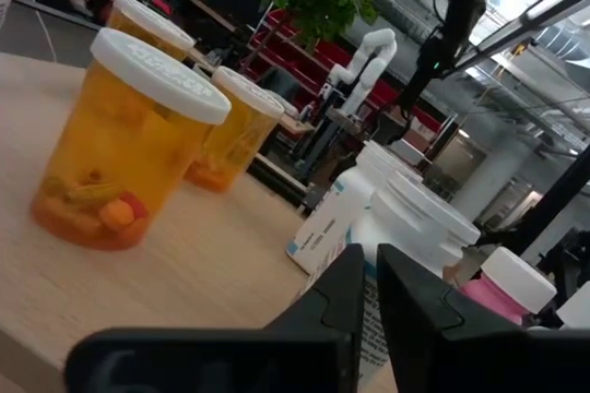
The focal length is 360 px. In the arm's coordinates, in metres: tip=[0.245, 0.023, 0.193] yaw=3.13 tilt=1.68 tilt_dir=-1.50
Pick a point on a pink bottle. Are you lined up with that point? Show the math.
Pink bottle: at (510, 289)
Where the gripper would land if lowered vertically: (270, 386)
Gap right in the picture ≈ 0.106 m
Gap up in the picture ≈ 0.090 m
Picture right, in the arm's axes = (cos(yaw), sin(yaw)) = (cos(3.13), sin(3.13)) = (-1.000, 0.012)
Picture up, in the arm's axes = (-sin(yaw), cos(yaw)) = (-0.012, -1.000)
Move = gap right · picture right + gap up · picture up = 0.106 · (-1.000, 0.012) + 0.090 · (-0.012, -1.000) = (-0.107, -0.089) m
Target = tip + move = (0.245, 0.023) + (-0.107, -0.089) = (0.138, -0.066) m
Length of the move = √((-0.107)² + (-0.089)²) = 0.139 m
Lined up (within 0.02 m)? 0.139 ≥ 0.02, so no
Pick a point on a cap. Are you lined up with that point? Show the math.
Cap: at (144, 67)
Where the gripper would land if lowered vertically: (270, 386)
Gap right in the picture ≈ -0.089 m
Gap up in the picture ≈ 0.006 m
Picture right, in the arm's axes = (cos(yaw), sin(yaw)) = (cos(3.13), sin(3.13)) = (-1.000, 0.012)
Picture up, in the arm's axes = (-sin(yaw), cos(yaw)) = (-0.012, -1.000)
Move = gap right · picture right + gap up · picture up = -0.089 · (-1.000, 0.012) + 0.006 · (-0.012, -1.000) = (0.089, -0.007) m
Target = tip + move = (0.245, 0.023) + (0.089, -0.007) = (0.334, 0.016) m
Length of the move = √(0.089² + (-0.007)²) = 0.089 m
Lined up (within 0.02 m)? 0.089 ≥ 0.02, so no
